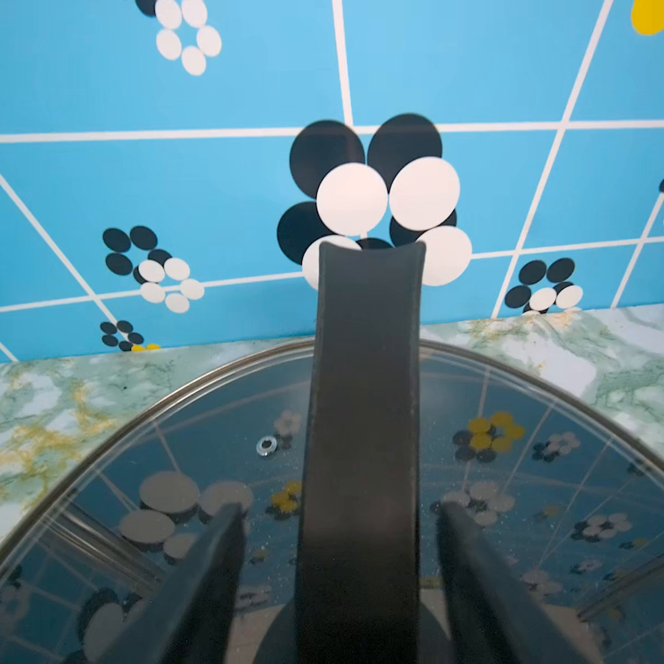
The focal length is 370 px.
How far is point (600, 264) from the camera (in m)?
0.345
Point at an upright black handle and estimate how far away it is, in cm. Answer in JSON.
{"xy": [364, 372], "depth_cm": 9.5}
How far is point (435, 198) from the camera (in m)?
0.299
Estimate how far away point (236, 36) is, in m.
0.227
